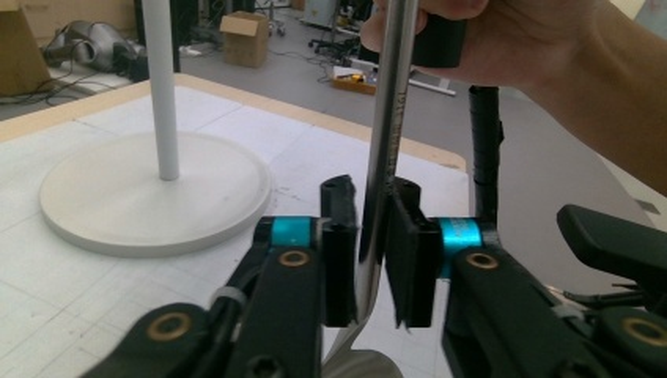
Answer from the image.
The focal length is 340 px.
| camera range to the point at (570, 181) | 82 inches |
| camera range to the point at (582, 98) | 8 inches |
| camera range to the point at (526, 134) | 105 inches |
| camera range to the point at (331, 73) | 125 inches |
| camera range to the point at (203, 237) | 11 inches |
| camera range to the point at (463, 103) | 123 inches |
